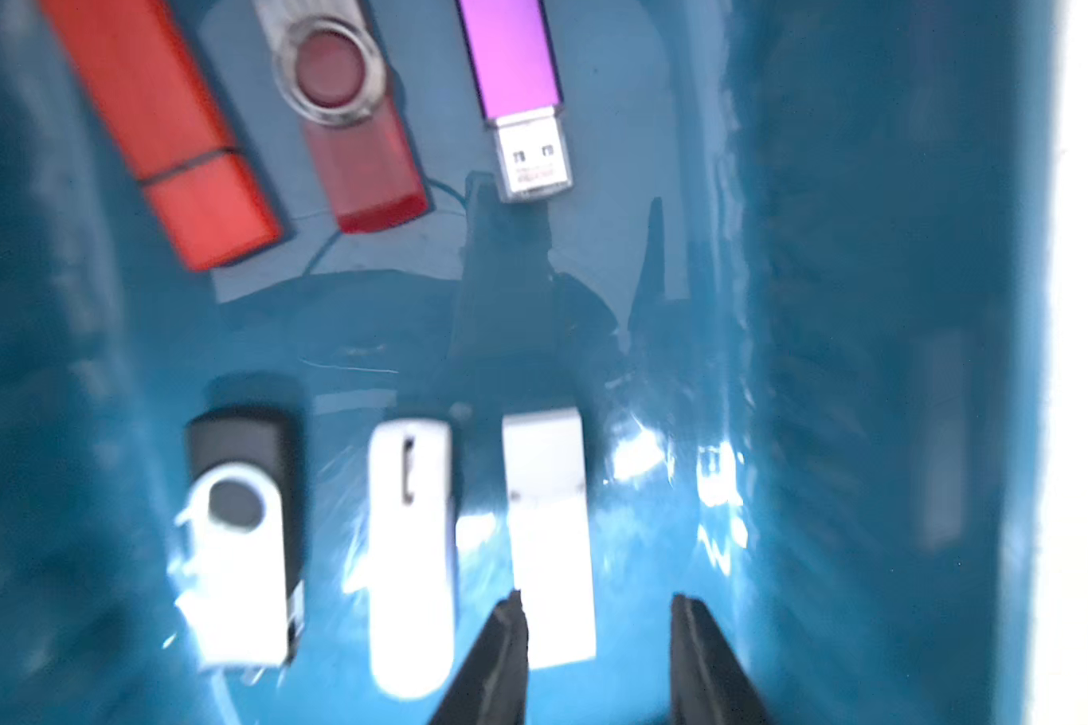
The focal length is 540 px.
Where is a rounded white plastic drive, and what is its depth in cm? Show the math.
Pixel: (411, 554)
Endpoints: (409, 418), (409, 699)
Apparent size = 699 - 418 = 281 px
Real size ~ 6.0 cm
Depth = focal length * real size / apparent size = 540 * 6.0 / 281 = 11.5 cm
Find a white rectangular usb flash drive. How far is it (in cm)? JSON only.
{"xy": [550, 522], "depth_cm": 12.0}
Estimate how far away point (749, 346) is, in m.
0.125
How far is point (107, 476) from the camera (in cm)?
10.3
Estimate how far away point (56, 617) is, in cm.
9.6
